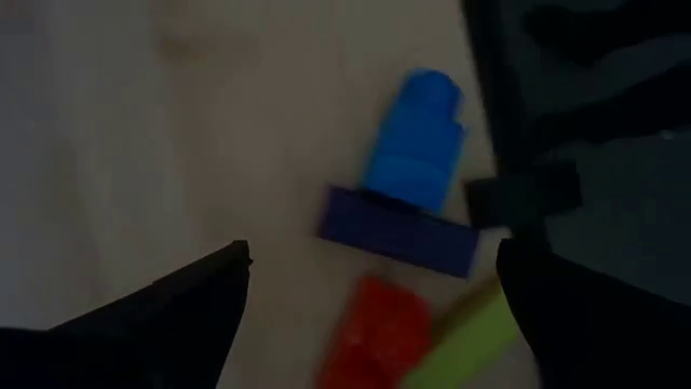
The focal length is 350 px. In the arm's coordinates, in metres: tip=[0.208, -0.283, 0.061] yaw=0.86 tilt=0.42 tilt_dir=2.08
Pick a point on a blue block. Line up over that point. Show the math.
Blue block: pixel (368, 225)
Where the gripper would land: (353, 244)
Gap right in the picture ~ 0.007 m
Gap up in the picture ~ 0.009 m
Picture right, in the arm's axes = (cos(yaw), sin(yaw)) = (cos(0.86), sin(0.86)) = (0.652, 0.758)
Picture up, in the arm's axes = (-sin(yaw), cos(yaw)) = (-0.758, 0.652)
Move = gap right * picture right + gap up * picture up = 0.007 * (0.652, 0.758) + 0.009 * (-0.758, 0.652) = (-0.002, 0.011) m
Target = tip + move = (0.208, -0.283) + (-0.002, 0.011) = (0.206, -0.272) m
Length of the move = sqrt((-0.002)**2 + 0.011**2) = 0.011 m
Lined up before the move (within 0.02 m)? 0.011 < 0.02, so yes
